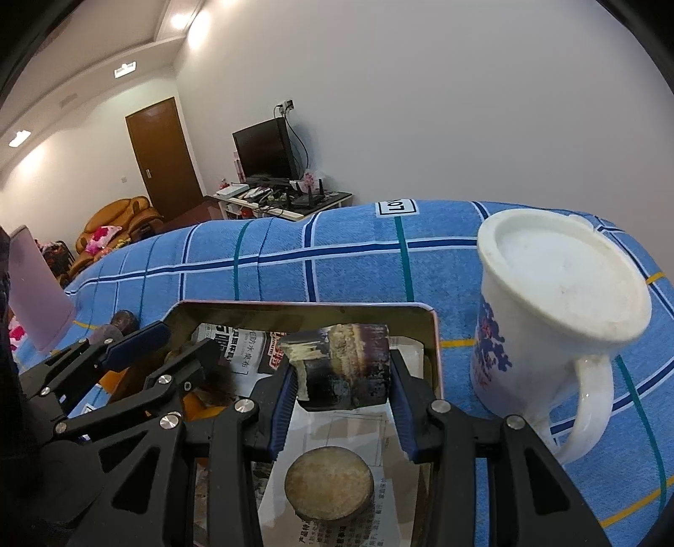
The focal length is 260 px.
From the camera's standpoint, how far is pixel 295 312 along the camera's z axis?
17.0 centimetres

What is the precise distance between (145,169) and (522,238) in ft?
15.298

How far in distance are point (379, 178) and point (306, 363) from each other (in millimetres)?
1330

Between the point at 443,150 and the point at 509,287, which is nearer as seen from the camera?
the point at 509,287

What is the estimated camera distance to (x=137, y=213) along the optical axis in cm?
263.7

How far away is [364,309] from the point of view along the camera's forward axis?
0.155m

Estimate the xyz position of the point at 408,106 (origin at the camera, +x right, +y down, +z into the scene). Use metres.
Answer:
(0.301, -0.800, 0.893)

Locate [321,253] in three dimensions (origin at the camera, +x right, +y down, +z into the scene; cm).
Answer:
(-1.5, -2.9, 21.1)

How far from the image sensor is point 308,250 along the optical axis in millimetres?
214

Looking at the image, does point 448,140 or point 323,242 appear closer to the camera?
point 323,242

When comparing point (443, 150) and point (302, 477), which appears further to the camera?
point (443, 150)

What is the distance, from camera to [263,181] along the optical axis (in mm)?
1830

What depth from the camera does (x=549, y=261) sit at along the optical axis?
0.091 m

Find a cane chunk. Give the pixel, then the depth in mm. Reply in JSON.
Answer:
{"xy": [343, 364], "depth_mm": 96}

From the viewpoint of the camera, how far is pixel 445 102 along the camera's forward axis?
76.7cm

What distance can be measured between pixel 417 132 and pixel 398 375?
45.90 inches

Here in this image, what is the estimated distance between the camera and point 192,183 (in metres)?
3.615

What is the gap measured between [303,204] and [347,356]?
1.349 m
